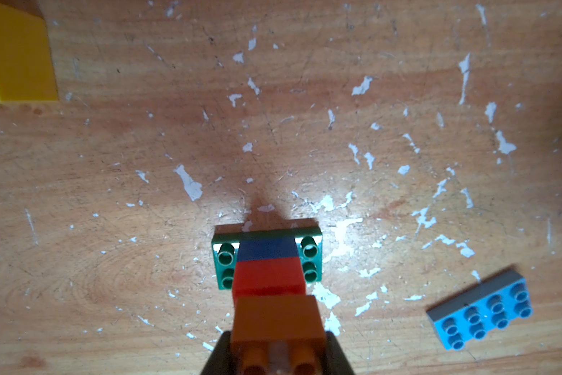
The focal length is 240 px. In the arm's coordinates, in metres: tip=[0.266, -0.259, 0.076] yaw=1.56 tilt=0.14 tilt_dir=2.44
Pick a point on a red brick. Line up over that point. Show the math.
Red brick: pixel (267, 277)
Spot straight below the gripper: (274, 342)
Offset right in the image ≈ -0.001 m
Offset up in the image ≈ 0.016 m
Image right, in the arm's axes = (cos(yaw), sin(yaw)) = (cos(1.56), sin(1.56)) = (0.011, 1.000)
Image up, in the arm's axes = (-sin(yaw), cos(yaw)) = (-1.000, 0.011)
Move = offset right × image right + offset up × image up = -0.001 × (0.011, 1.000) + 0.016 × (-1.000, 0.011) = (-0.016, -0.001) m
Target = tip + move = (0.266, -0.259) + (-0.016, -0.001) = (0.250, -0.260) m
Distance to move = √((-0.016)² + (-0.001)²) = 0.016 m
Already lined up (within 0.02 m)? 0.016 < 0.02, so yes
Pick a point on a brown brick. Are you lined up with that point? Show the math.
Brown brick: pixel (276, 318)
Spot straight below the gripper: (274, 342)
Offset right in the image ≈ 0.000 m
Offset up in the image ≈ 0.018 m
Image right, in the arm's axes = (cos(yaw), sin(yaw)) = (cos(1.56), sin(1.56)) = (0.011, 1.000)
Image up, in the arm's axes = (-sin(yaw), cos(yaw)) = (-1.000, 0.011)
Move = offset right × image right + offset up × image up = 0.000 × (0.011, 1.000) + 0.018 × (-1.000, 0.011) = (-0.018, 0.000) m
Target = tip + move = (0.266, -0.259) + (-0.018, 0.000) = (0.248, -0.259) m
Distance to move = √((-0.018)² + 0.000²) = 0.018 m
Lined up (within 0.02 m)? 0.018 < 0.02, so yes
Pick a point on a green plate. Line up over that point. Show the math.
Green plate: pixel (311, 254)
Spot straight below the gripper: (274, 342)
Offset right in the image ≈ 0.025 m
Offset up in the image ≈ 0.007 m
Image right, in the arm's axes = (cos(yaw), sin(yaw)) = (cos(1.56), sin(1.56)) = (0.011, 1.000)
Image up, in the arm's axes = (-sin(yaw), cos(yaw)) = (-1.000, 0.011)
Move = offset right × image right + offset up × image up = 0.025 × (0.011, 1.000) + 0.007 × (-1.000, 0.011) = (-0.007, 0.025) m
Target = tip + move = (0.266, -0.259) + (-0.007, 0.025) = (0.259, -0.234) m
Distance to move = √((-0.007)² + 0.025²) = 0.026 m
Already lined up (within 0.02 m)? 0.026 ≥ 0.02, so no
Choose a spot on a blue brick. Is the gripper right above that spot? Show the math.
Blue brick: pixel (267, 249)
Spot straight below the gripper: (274, 342)
Offset right in the image ≈ 0.000 m
Offset up in the image ≈ 0.016 m
Image right, in the arm's axes = (cos(yaw), sin(yaw)) = (cos(1.56), sin(1.56)) = (0.011, 1.000)
Image up, in the arm's axes = (-sin(yaw), cos(yaw)) = (-1.000, 0.011)
Move = offset right × image right + offset up × image up = 0.000 × (0.011, 1.000) + 0.016 × (-1.000, 0.011) = (-0.016, 0.000) m
Target = tip + move = (0.266, -0.259) + (-0.016, 0.000) = (0.250, -0.259) m
Distance to move = √((-0.016)² + 0.000²) = 0.016 m
Lined up (within 0.02 m)? 0.016 < 0.02, so yes
